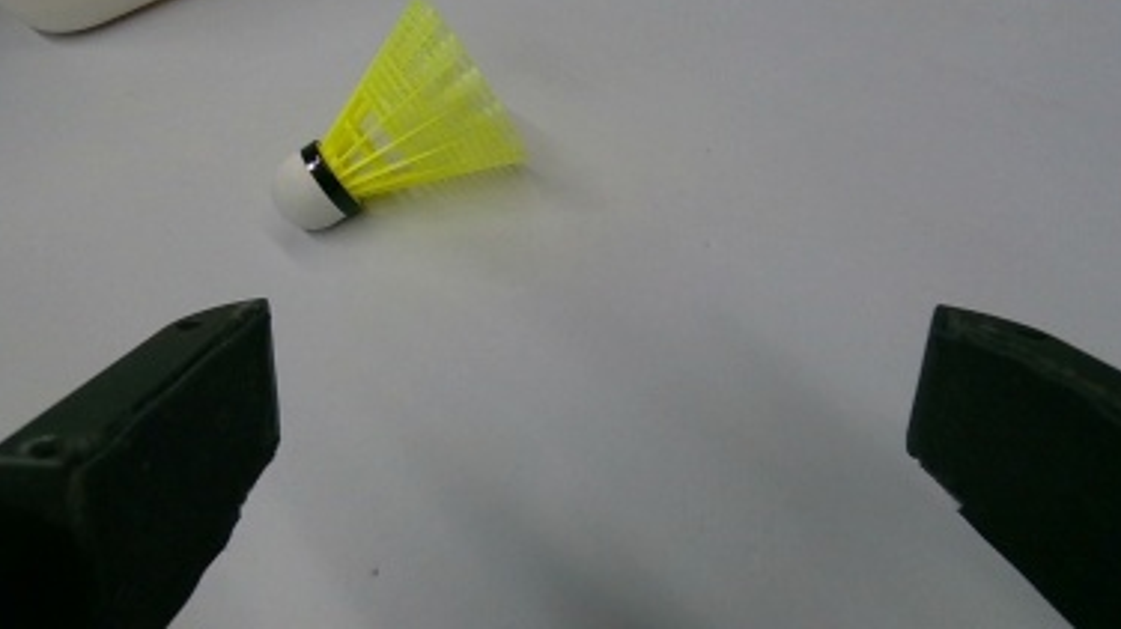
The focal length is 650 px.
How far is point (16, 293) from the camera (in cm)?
21.9
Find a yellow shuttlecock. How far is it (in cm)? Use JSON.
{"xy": [424, 129], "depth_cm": 20.2}
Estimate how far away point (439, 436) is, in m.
0.170
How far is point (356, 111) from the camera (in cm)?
20.9
